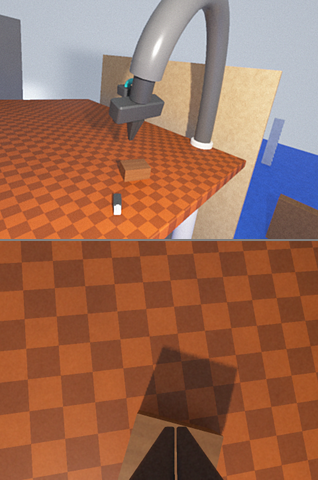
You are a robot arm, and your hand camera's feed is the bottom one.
You're trying to reach the block. Move left or right?
A) right
B) left
B)
In gripper-forward terms, how far away is the block from the tips?
A) 5.1 cm
B) 2.4 cm
C) 10.8 cm
D) 1.1 cm
A)
